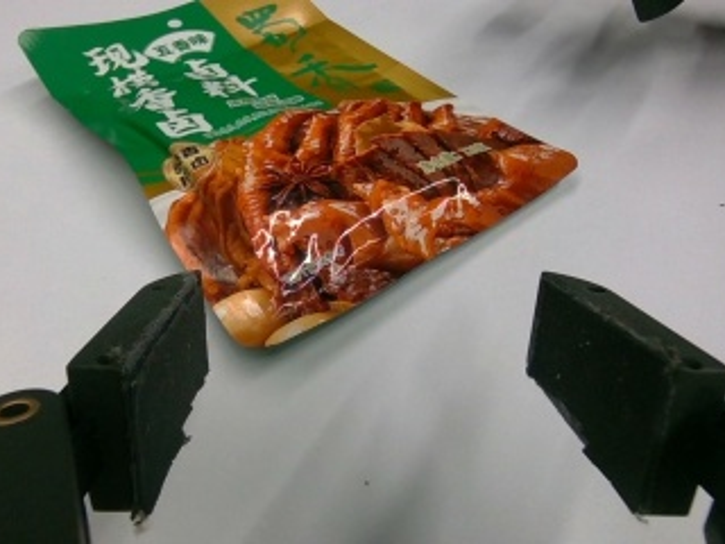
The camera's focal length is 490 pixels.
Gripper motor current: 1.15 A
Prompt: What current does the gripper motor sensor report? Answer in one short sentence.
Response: The gripper motor current is 1.15 A.

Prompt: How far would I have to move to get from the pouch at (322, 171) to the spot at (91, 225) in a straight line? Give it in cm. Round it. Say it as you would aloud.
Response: ten centimetres

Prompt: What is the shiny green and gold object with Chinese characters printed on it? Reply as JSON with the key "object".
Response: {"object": "food seasoning packet"}

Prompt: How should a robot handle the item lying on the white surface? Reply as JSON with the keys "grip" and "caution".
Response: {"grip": "close the jaws gently on an edge or across the body", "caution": "avoid squeezing hard or puncturing the flexible packaging"}

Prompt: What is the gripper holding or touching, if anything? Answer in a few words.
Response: Nothing, the jaws are open.

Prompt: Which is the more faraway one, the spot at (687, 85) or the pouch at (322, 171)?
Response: the spot at (687, 85)

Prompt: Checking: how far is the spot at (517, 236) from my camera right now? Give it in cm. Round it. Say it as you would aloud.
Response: twenty centimetres

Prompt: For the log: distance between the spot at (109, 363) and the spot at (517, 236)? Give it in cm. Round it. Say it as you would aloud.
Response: sixteen centimetres

